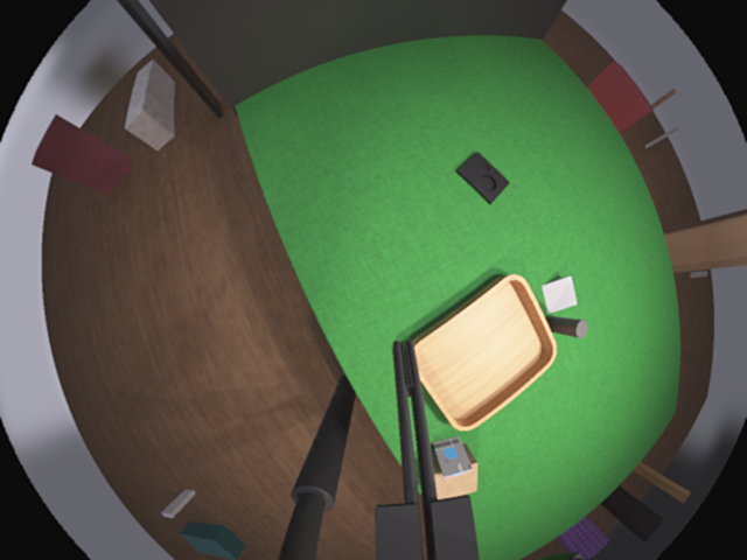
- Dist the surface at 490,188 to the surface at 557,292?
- 23 centimeters
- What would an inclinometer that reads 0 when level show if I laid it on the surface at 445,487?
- 0°
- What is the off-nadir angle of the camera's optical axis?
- 3°
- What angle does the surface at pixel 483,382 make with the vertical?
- 90°
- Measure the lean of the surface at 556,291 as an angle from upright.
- 61°
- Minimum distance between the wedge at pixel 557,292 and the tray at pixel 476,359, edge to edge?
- 3 centimeters
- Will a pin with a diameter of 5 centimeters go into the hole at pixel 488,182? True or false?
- False
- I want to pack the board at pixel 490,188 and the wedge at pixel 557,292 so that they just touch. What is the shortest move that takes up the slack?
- 18 centimeters
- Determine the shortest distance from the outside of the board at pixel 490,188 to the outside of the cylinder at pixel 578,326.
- 23 centimeters
